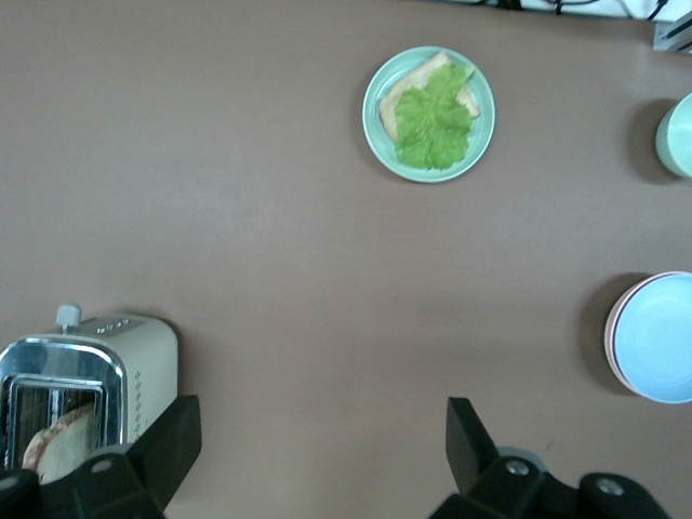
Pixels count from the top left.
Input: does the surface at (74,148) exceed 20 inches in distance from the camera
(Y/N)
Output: Y
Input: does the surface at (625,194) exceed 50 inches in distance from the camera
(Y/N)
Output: N
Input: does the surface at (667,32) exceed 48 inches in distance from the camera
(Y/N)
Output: N
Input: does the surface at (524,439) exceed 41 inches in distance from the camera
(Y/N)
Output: N
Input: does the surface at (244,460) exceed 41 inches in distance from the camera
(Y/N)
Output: N
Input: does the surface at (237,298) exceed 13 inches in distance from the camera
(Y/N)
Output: Y
